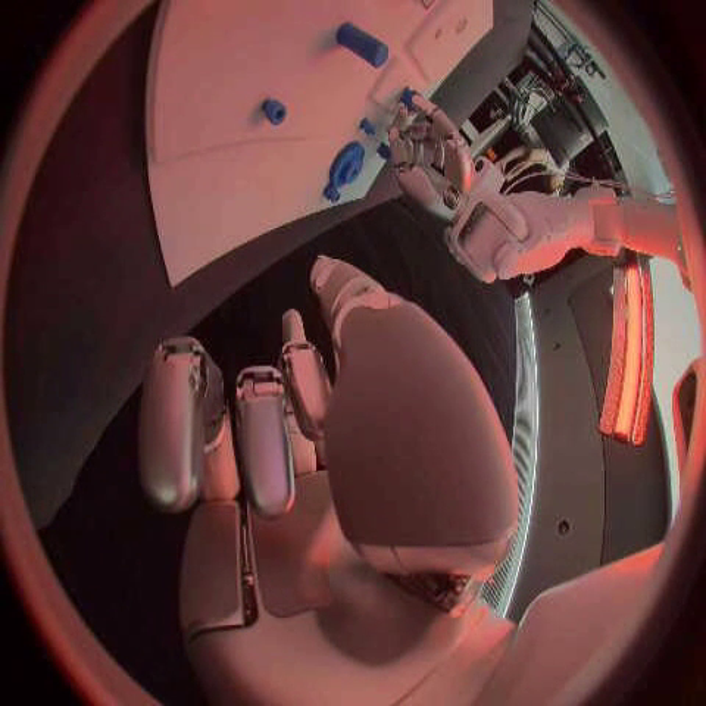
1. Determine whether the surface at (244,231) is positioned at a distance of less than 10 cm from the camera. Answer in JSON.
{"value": false}
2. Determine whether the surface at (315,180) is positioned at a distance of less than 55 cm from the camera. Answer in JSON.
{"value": true}
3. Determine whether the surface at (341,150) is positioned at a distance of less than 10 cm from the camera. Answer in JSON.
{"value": false}
